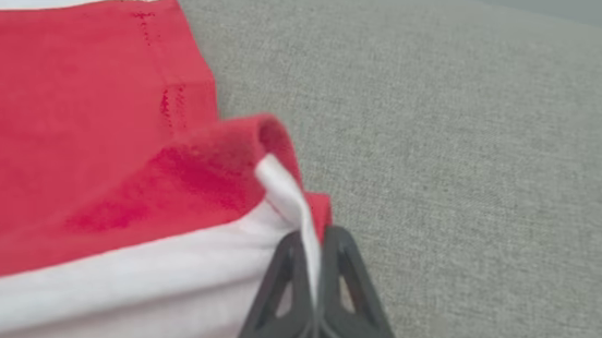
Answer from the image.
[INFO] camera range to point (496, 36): 220 millimeters
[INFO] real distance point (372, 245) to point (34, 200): 97 millimeters
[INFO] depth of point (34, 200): 152 millimeters
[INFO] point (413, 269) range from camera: 154 millimeters
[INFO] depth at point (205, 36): 213 millimeters
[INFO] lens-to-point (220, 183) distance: 144 millimeters
